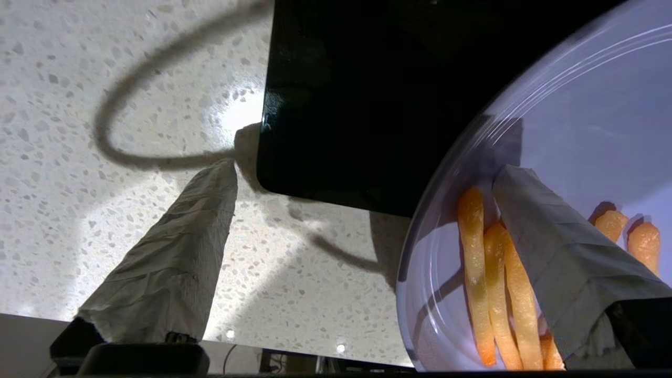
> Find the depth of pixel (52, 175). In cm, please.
14.0 centimetres
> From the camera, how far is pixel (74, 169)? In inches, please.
5.5 inches
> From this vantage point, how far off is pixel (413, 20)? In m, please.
0.113 metres
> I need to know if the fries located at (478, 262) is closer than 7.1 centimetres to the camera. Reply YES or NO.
NO
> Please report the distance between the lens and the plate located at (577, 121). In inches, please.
4.8 inches
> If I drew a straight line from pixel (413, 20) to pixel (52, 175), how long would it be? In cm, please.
15.3 centimetres
